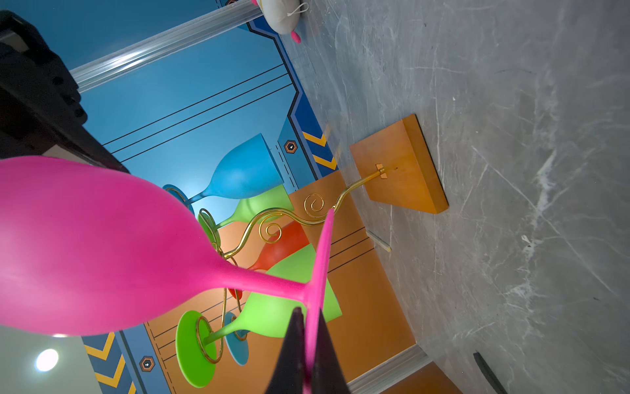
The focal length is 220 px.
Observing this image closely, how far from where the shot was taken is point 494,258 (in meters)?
0.246

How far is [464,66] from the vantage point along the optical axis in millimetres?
189

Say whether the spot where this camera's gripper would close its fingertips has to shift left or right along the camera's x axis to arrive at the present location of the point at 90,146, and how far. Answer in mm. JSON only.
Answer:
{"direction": "left", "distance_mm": 139}

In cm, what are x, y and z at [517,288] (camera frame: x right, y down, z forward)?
(22.2, 9.4, 23.3)

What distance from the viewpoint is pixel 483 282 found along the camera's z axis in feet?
0.919

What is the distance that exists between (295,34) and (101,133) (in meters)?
0.708

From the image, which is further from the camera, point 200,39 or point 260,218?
point 200,39

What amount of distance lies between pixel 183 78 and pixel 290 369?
0.902m

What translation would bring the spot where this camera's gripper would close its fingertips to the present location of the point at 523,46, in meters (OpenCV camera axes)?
(0.144, -0.142, 0.052)

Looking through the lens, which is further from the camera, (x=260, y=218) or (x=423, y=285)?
(x=423, y=285)

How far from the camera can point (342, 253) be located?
0.740 m

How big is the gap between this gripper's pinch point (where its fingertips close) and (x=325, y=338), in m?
0.022

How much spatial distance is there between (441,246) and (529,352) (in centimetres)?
13.5

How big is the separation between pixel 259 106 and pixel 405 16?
1.991 ft

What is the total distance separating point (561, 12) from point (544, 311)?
0.237 m

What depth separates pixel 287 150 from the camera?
754 mm

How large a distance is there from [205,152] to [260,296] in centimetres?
62.3

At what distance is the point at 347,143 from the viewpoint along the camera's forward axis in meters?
0.532

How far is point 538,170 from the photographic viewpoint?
0.168 m

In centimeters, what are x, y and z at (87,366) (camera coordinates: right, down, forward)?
(-66.7, 49.5, 67.1)

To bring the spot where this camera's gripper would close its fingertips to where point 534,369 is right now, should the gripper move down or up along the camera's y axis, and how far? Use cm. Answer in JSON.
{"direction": "down", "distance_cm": 14.1}

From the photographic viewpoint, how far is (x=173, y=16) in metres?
0.690

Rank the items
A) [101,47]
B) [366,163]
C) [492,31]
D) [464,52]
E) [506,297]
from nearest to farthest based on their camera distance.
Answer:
1. [492,31]
2. [464,52]
3. [506,297]
4. [366,163]
5. [101,47]

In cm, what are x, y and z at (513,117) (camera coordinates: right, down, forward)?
(15.9, -5.4, 17.0)

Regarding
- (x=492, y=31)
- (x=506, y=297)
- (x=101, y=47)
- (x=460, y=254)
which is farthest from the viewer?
(x=101, y=47)

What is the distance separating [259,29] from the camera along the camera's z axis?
776 millimetres

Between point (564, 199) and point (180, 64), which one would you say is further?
point (180, 64)
